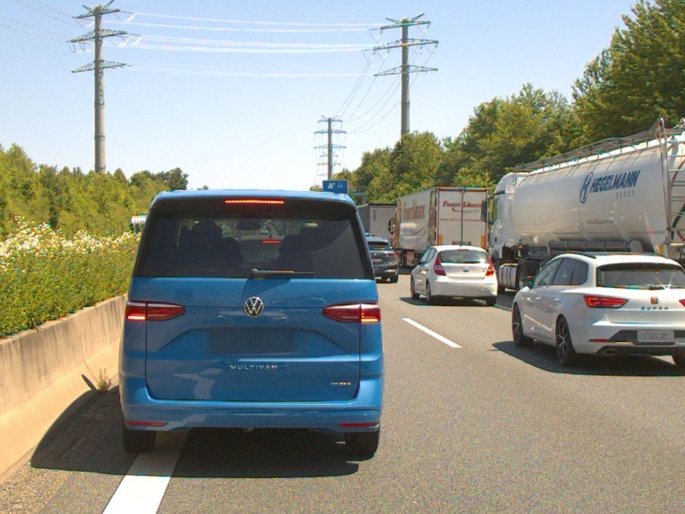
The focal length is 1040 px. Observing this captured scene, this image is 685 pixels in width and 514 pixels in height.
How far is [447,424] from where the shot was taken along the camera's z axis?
359 inches

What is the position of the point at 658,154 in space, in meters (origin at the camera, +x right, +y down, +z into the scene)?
(6.29, -1.95, 21.23)

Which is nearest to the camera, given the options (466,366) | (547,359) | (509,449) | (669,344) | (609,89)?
(509,449)

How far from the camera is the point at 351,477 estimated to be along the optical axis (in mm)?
6951

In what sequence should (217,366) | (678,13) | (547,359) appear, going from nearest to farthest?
(217,366), (547,359), (678,13)

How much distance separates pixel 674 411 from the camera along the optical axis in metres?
10.1

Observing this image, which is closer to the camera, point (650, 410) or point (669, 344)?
point (650, 410)

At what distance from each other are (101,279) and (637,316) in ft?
20.9

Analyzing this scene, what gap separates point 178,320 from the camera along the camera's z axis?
691 cm

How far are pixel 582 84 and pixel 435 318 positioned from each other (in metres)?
56.2

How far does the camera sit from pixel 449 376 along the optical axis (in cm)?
1250

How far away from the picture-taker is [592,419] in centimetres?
949

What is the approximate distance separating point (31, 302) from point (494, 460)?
12.5 feet

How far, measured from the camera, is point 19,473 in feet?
22.2

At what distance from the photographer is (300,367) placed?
6.93 m

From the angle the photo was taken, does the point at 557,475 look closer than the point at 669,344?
Yes

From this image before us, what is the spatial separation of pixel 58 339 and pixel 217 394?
2720 mm

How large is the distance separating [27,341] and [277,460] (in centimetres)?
221

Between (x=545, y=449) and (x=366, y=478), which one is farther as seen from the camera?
(x=545, y=449)

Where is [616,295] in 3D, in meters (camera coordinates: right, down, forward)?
(3.31, 0.44, 12.86)

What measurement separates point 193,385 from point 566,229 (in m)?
21.3

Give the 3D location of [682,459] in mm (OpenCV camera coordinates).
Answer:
(2446, 1393, 7729)

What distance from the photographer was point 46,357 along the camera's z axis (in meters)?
8.54
